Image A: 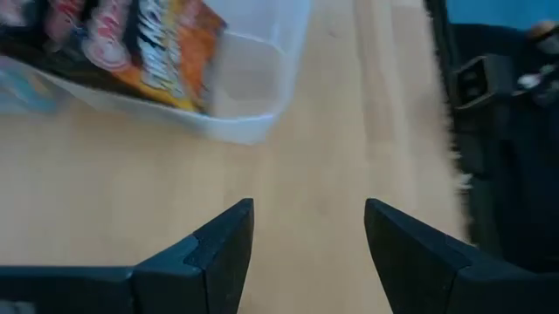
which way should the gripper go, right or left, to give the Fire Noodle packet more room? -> Right
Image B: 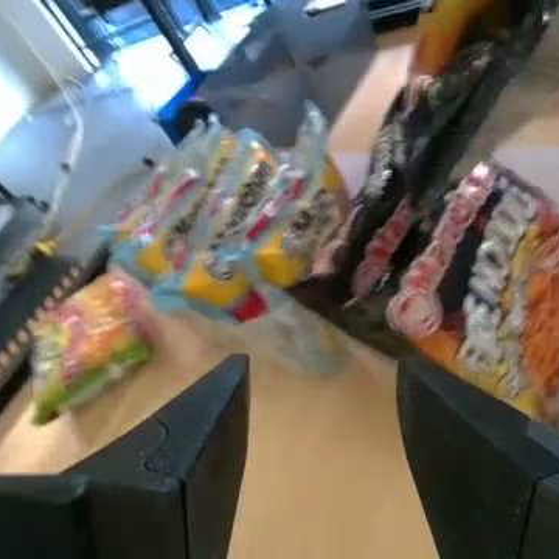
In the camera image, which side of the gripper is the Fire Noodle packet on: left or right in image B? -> Right
